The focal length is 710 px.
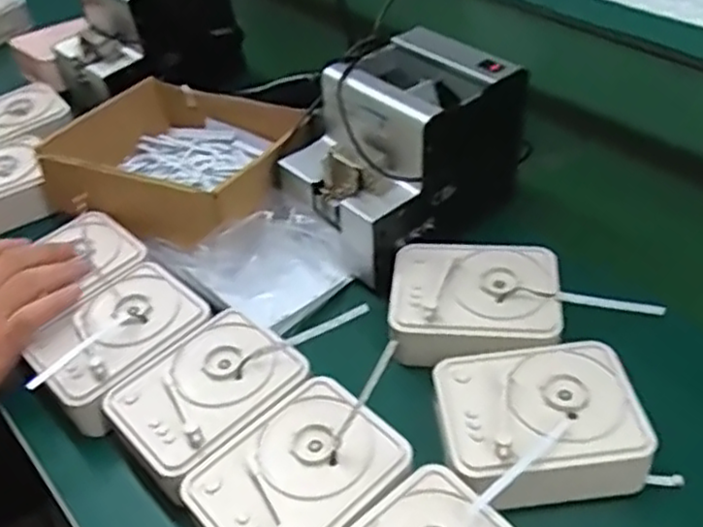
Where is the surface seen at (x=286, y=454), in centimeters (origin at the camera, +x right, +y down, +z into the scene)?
(-4.2, 12.3, 45.5)

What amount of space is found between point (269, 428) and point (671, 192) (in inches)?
18.17

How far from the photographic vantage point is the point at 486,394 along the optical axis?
47.3 cm

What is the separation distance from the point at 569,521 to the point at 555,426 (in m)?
0.068

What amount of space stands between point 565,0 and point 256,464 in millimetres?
829

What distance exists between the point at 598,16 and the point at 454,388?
716mm

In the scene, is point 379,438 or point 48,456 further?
point 48,456

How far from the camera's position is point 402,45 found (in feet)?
2.137

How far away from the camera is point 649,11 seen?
999mm

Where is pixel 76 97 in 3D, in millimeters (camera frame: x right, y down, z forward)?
(-347, -210, 895)

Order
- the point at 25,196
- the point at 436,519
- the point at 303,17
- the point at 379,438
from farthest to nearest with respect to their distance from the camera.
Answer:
1. the point at 303,17
2. the point at 25,196
3. the point at 379,438
4. the point at 436,519

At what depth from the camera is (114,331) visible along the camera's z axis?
54.4cm

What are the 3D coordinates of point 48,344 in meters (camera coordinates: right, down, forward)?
(-0.234, 0.063, 0.550)

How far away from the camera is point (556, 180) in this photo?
700mm

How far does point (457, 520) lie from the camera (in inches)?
16.29

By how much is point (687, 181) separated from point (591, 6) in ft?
1.370

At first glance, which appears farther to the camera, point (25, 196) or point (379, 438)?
point (25, 196)

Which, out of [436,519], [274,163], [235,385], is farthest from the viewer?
[274,163]

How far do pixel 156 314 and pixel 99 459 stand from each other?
12.2cm

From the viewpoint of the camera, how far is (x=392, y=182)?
0.579 metres

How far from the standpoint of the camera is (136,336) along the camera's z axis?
548 mm

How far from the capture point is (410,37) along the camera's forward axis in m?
0.656

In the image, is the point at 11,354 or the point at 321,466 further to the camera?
the point at 11,354
